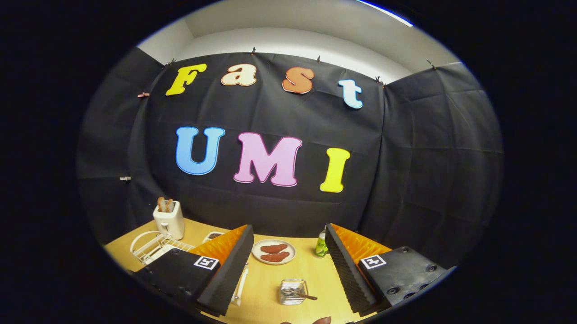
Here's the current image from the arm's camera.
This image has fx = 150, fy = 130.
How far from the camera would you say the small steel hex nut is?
not in the image
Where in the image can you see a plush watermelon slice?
not found
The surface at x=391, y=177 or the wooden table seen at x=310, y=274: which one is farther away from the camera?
the surface at x=391, y=177
